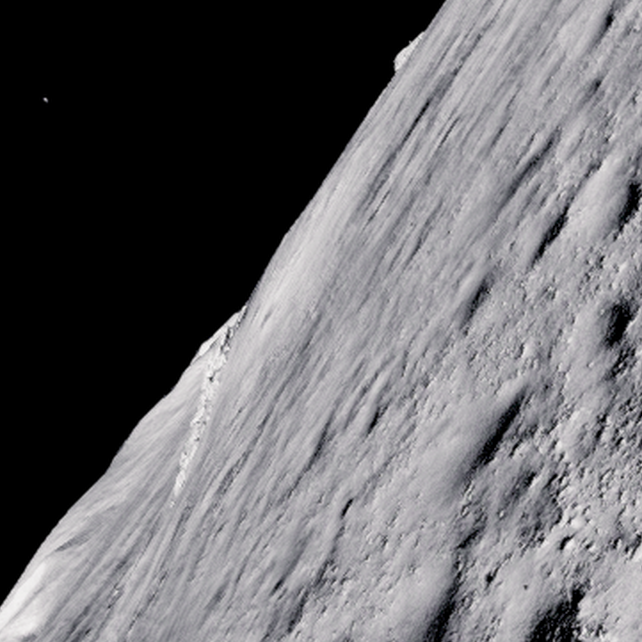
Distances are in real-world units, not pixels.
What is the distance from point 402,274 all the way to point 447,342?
386cm

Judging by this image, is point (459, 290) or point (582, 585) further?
point (459, 290)

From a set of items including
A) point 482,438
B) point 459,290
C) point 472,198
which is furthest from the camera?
point 472,198

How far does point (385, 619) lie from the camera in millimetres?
5229

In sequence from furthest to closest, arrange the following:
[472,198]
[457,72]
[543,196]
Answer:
[457,72] > [472,198] > [543,196]

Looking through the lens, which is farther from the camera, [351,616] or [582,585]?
[351,616]

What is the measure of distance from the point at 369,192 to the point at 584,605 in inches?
680

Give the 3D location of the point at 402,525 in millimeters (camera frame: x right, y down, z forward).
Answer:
(818, 2132, 5909)

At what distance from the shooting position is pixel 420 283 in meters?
9.81

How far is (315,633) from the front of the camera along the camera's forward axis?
6.30 meters

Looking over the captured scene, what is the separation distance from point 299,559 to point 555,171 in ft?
19.6

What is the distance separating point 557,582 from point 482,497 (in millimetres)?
1233

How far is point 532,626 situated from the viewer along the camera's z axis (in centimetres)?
373

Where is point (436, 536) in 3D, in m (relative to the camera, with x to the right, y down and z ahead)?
(1.03, 1.98, 5.26)

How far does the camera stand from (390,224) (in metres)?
14.6

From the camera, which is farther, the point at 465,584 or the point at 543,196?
the point at 543,196

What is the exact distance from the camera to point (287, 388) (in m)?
15.6

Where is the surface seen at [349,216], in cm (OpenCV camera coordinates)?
(83, -353, 2064)

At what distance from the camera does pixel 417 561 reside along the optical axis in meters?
5.31

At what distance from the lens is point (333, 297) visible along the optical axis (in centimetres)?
1631

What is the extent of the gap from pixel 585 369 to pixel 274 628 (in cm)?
539

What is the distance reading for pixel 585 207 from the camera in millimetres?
6181

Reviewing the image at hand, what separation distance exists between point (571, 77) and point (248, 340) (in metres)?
19.5
